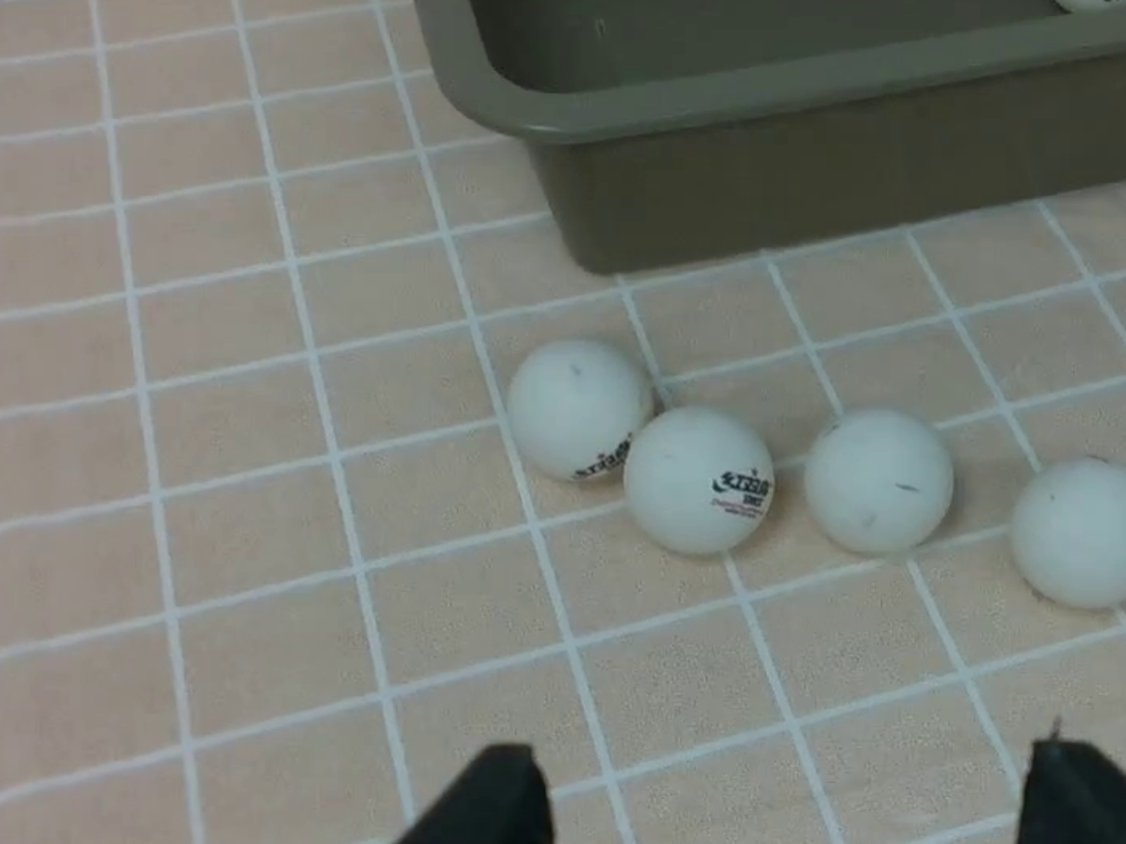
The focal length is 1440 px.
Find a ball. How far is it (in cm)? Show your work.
Location: (1088, 535)
Opposite edges: (1088, 458), (1088, 608)
Size in pixels = 608 - 458 = 150 px
Physical size: about 3.9 cm
Depth = focal length * physical size / size in pixels = 1440 * 3.9 / 150 = 37.4 cm
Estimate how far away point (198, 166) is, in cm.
47.5
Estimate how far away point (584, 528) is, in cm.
39.8
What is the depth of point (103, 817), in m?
0.345
